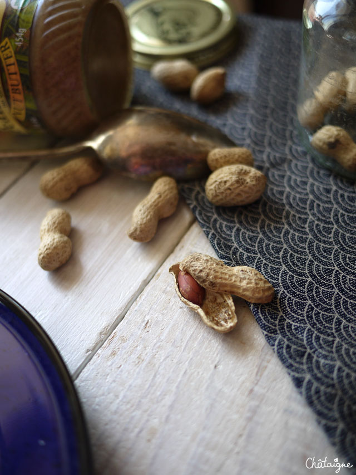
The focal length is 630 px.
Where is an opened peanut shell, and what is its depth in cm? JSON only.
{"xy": [211, 306], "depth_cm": 25.9}
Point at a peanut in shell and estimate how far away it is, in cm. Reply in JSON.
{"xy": [228, 278], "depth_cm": 25.6}
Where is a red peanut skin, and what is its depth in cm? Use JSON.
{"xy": [191, 288], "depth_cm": 25.7}
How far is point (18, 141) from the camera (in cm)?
32.7
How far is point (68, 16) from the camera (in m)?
0.281
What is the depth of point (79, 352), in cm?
25.3
